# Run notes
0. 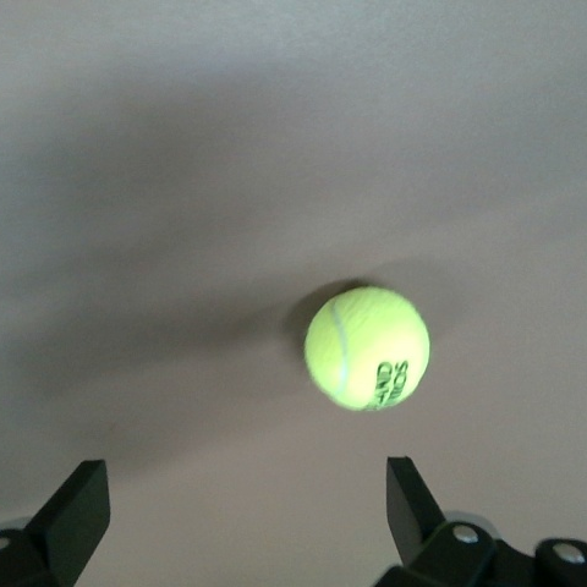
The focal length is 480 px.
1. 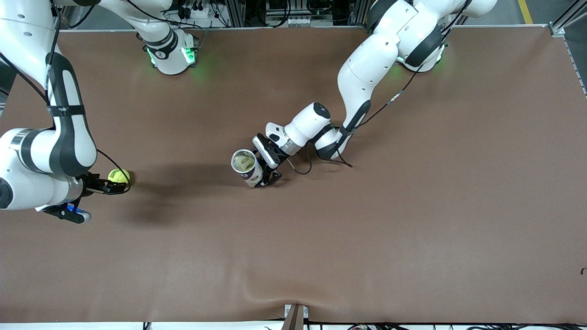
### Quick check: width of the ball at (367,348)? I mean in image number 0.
2.7 inches

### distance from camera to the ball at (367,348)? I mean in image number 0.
9.6 inches

